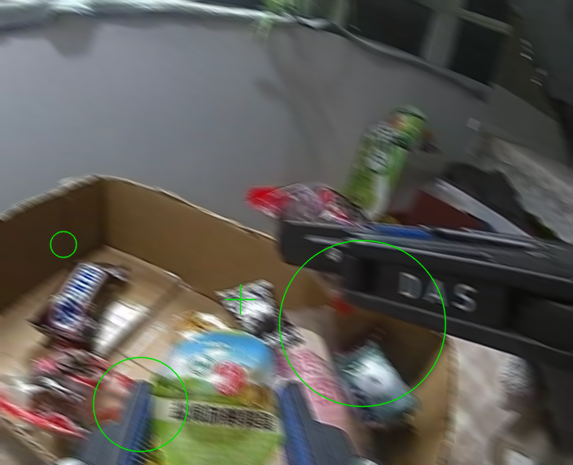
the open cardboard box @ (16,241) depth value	20.8 centimeters
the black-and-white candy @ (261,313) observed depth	19.5 centimeters
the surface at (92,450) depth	7.4 centimeters
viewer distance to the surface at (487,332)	8.6 centimeters
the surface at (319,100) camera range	76.6 centimeters
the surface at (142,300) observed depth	25.0 centimeters
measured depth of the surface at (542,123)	126.3 centimeters
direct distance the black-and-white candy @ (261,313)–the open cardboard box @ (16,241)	15.8 centimeters
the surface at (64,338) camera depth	19.1 centimeters
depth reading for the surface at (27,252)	21.8 centimeters
